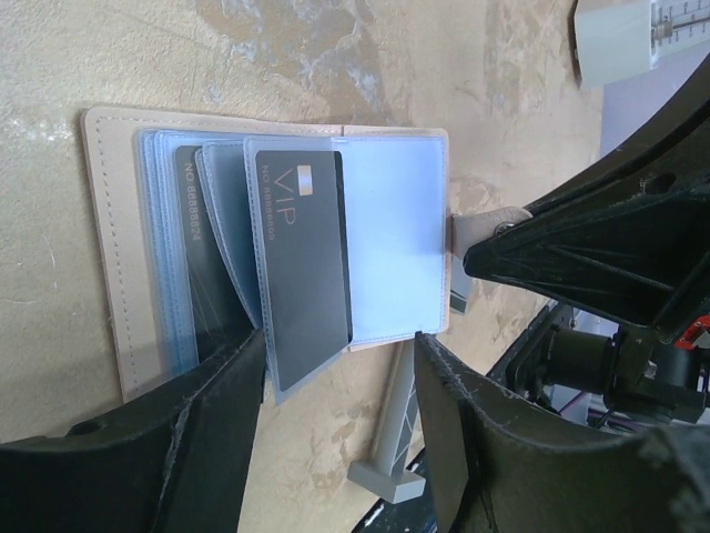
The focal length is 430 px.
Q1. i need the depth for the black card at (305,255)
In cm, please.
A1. Roughly 15.9 centimetres

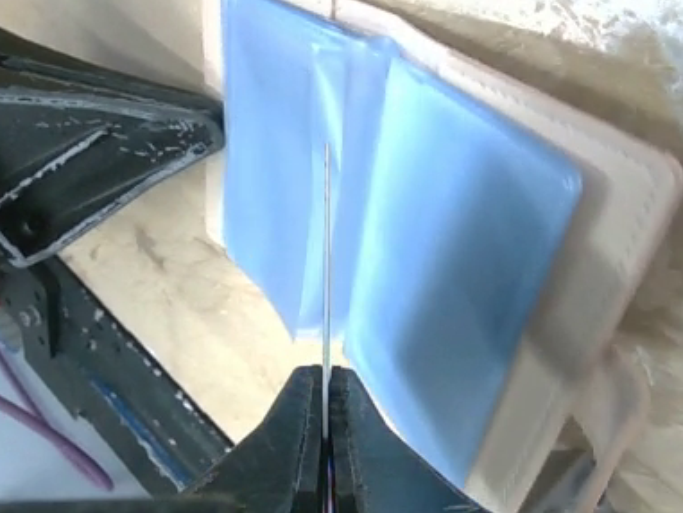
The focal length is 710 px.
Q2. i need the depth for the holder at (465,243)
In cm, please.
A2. Roughly 15.8 centimetres

